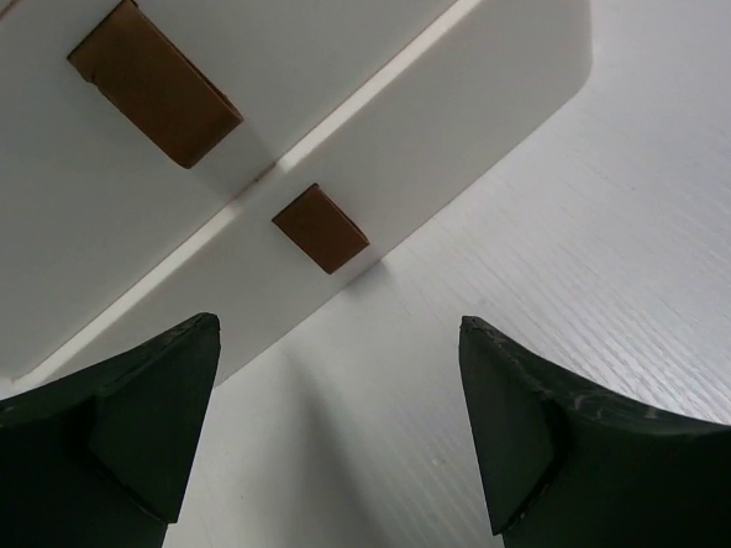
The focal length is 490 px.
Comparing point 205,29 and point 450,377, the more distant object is point 450,377.
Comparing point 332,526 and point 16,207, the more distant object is point 332,526.
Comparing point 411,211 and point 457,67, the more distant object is point 411,211.
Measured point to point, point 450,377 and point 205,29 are 140 mm apart.
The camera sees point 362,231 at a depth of 195 mm.
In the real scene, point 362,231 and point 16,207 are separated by 115 mm, point to point.
